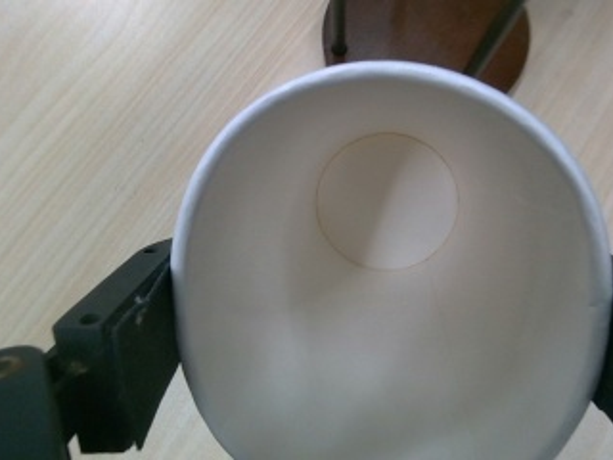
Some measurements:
I want to know how far the cup seen at (391, 278) is from the camera.
A. 3.7 inches
B. 5.4 inches
Answer: B
At what distance from the camera does the point at (238, 397) appear?
A. 2.4 inches
B. 1.7 inches
C. 4.8 inches
D. 3.4 inches
Answer: D
At what distance from the camera does the point at (374, 41) appear?
A. 11.9 inches
B. 8.4 inches
C. 16.8 inches
D. 23.6 inches
Answer: B
